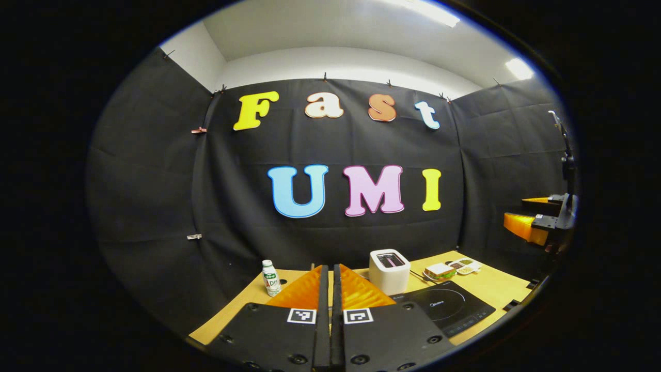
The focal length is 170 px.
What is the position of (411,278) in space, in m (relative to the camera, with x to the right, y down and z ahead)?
(0.356, 0.463, 0.608)

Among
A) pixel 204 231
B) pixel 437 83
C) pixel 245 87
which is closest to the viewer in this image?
pixel 204 231

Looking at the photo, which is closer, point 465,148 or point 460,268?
point 460,268

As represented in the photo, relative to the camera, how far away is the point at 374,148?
3.132 feet

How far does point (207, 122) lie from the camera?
2.762ft

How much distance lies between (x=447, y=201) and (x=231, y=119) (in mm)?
1623

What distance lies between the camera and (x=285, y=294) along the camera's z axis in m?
0.086

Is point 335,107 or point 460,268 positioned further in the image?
point 335,107

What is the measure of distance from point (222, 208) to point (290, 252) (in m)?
0.513

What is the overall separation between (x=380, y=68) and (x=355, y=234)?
1.490 metres

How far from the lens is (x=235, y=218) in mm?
857

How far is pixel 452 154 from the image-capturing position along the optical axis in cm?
100.7

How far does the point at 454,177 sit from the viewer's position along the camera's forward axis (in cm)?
99.4

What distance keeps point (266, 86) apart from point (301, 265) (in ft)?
4.570

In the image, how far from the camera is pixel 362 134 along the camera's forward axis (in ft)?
3.115

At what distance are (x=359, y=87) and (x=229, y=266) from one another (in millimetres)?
1622

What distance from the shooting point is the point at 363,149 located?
0.948m

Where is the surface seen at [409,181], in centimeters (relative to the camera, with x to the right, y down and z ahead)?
(46.5, -5.8, 96.5)

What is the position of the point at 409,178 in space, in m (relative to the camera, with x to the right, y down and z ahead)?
(0.470, -0.080, 0.966)

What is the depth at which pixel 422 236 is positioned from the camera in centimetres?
95.4

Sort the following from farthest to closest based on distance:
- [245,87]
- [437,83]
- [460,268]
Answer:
1. [437,83]
2. [245,87]
3. [460,268]

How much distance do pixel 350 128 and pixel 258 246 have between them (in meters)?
0.970

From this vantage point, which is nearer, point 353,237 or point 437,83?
point 353,237
